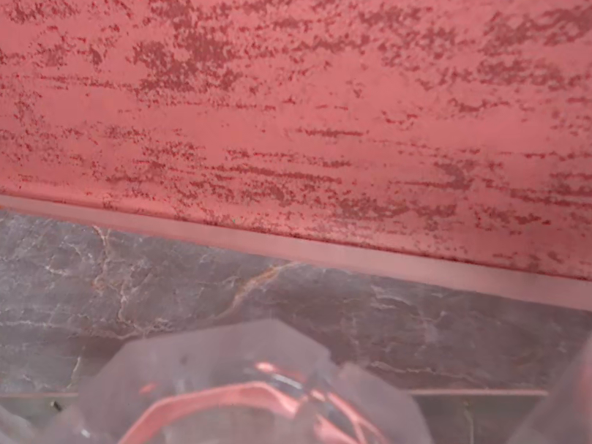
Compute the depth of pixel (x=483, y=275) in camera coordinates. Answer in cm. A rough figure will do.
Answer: 29 centimetres
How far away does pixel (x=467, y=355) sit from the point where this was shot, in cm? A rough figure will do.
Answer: 24 centimetres
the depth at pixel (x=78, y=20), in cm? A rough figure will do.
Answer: 28 centimetres
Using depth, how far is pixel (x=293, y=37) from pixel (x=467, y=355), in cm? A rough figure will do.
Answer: 17 centimetres
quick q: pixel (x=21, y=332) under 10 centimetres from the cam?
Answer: no
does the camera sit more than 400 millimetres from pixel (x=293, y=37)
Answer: no
